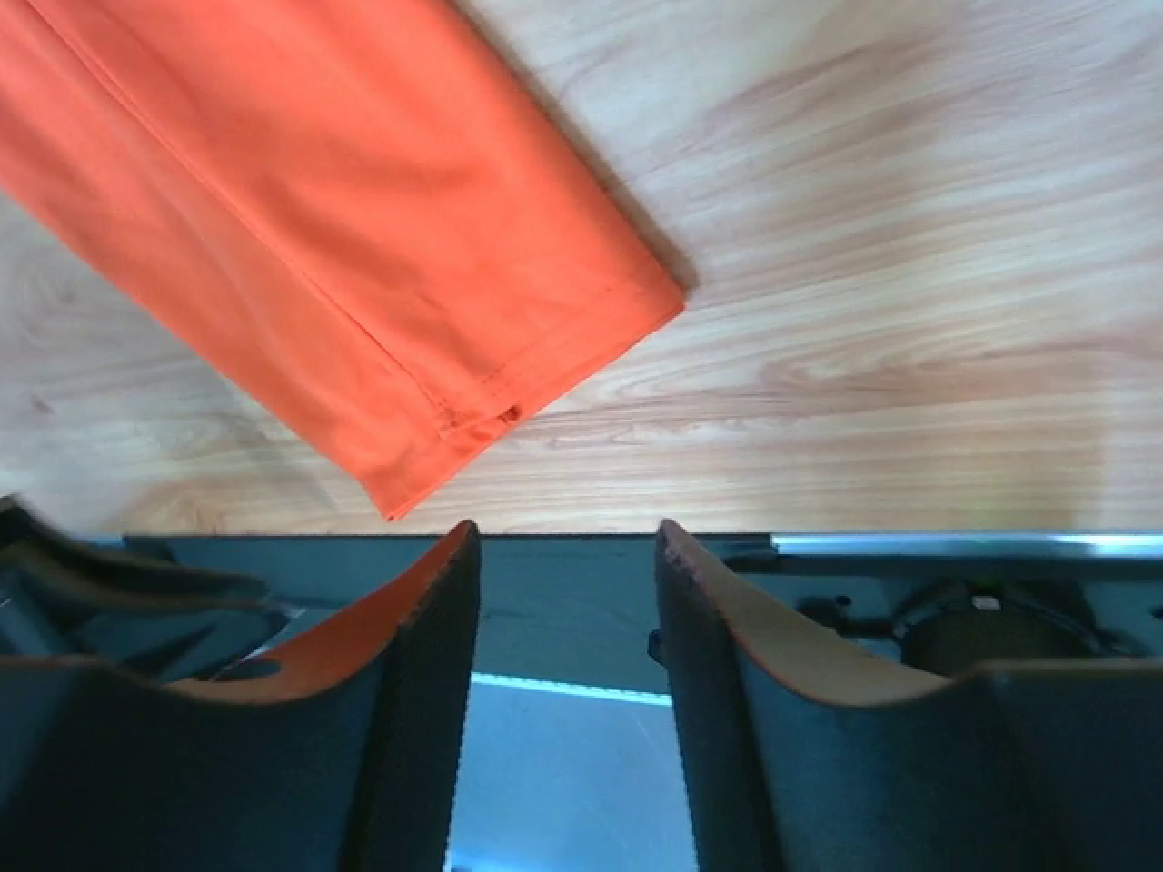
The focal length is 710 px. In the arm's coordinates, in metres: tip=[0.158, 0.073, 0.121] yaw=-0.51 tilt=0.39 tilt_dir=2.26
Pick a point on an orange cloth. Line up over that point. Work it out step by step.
Orange cloth: at (329, 189)
Spot straight below the gripper: (689, 294)
Error right in the image ≈ -0.129 m
Error up in the image ≈ 0.016 m
Image right, in the arm's axes = (cos(yaw), sin(yaw)) = (cos(-0.51), sin(-0.51)) = (0.873, -0.488)
Image up, in the arm's axes = (-sin(yaw), cos(yaw)) = (0.488, 0.873)
Move = error right × image right + error up × image up = -0.129 × (0.873, -0.488) + 0.016 × (0.488, 0.873) = (-0.105, 0.077) m
Goal = tip + move = (0.158, 0.073) + (-0.105, 0.077) = (0.053, 0.150) m
Length of the move = √((-0.105)² + 0.077²) = 0.130 m
Lined up already (within 0.02 m)? 0.130 ≥ 0.02, so no
